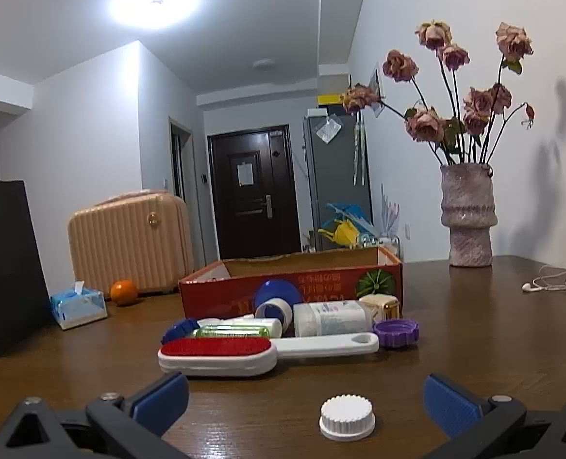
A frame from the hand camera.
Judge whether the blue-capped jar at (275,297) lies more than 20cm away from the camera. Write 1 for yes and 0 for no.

1

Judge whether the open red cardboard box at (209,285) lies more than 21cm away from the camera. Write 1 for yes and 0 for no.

1

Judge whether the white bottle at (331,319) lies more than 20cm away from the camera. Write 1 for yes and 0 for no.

1

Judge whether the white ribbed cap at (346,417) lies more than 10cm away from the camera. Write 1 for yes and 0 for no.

1

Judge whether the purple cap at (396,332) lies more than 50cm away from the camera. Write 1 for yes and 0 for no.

0

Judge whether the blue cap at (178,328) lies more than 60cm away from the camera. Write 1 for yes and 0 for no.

0

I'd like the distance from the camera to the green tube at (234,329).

Approx. 40.7cm.

